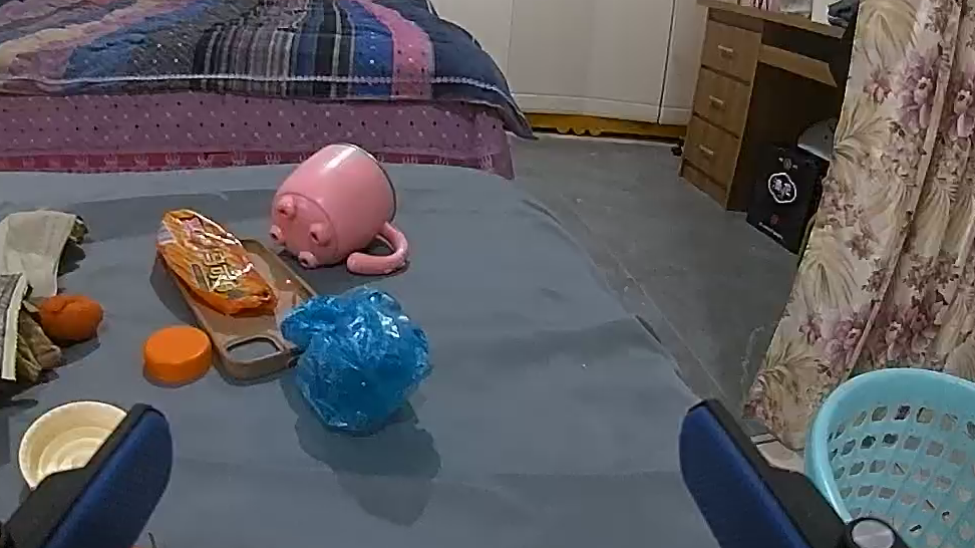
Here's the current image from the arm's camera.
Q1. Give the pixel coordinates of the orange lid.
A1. <177, 353>

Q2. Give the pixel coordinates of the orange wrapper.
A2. <213, 277>

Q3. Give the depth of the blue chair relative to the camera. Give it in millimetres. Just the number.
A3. Not in this picture

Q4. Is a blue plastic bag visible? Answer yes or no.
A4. Yes

